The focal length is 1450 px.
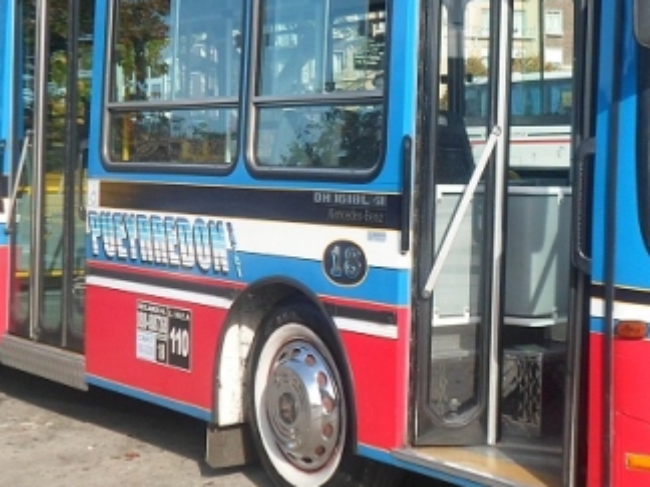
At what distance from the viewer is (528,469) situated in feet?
18.2

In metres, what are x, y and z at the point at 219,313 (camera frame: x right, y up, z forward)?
(-0.51, -0.34, 7.21)

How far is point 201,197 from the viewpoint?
7.36m

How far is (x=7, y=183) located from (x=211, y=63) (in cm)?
255

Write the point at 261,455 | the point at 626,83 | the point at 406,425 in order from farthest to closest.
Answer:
the point at 261,455
the point at 406,425
the point at 626,83

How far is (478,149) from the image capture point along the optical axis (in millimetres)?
6007

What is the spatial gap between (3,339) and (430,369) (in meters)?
4.27

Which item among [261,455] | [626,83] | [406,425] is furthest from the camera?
[261,455]

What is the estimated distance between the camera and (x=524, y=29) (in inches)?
253

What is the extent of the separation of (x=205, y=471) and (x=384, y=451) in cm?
186

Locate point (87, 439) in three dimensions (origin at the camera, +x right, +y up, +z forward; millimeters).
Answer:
(-1372, -1137, 8648)

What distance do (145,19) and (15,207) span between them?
1908 millimetres

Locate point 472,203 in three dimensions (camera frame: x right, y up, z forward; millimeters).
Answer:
(610, 166, 5993)

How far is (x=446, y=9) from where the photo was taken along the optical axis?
19.7 ft

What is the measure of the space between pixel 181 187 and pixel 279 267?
1.05 m

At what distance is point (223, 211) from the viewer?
718cm

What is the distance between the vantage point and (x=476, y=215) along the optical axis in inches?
236

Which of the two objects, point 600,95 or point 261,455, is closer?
point 600,95

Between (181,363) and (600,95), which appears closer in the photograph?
(600,95)

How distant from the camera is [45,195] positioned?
30.0ft

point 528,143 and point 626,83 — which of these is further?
point 528,143

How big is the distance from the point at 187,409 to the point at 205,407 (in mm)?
195

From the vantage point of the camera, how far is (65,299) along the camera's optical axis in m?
8.96
